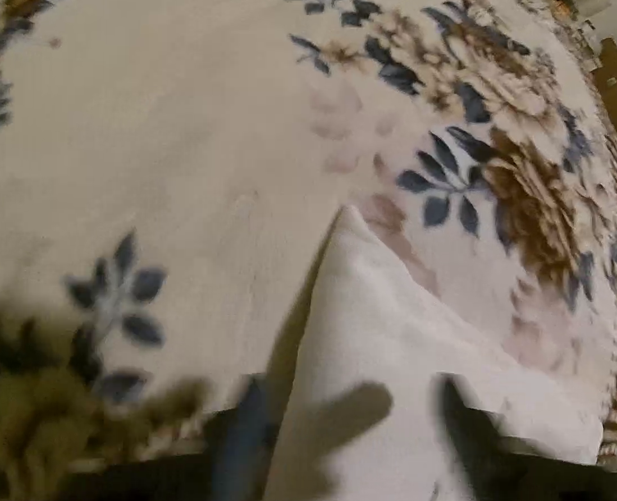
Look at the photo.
<question>what is distance of the spot at (426, 52) to the camera
[A] 9.6 inches
[B] 4.5 inches
[C] 20.5 inches</question>
<answer>A</answer>
<question>distance camera the white pants at (374, 355)
[A] 0.7 inches
[B] 1.4 inches
[C] 3.1 inches
[D] 6.7 inches</question>
<answer>D</answer>
<question>Tell me: the spot at (373, 87) or the floral blanket at (149, 142), which is nearer the camera?
[A] the spot at (373, 87)
[B] the floral blanket at (149, 142)</question>
<answer>B</answer>
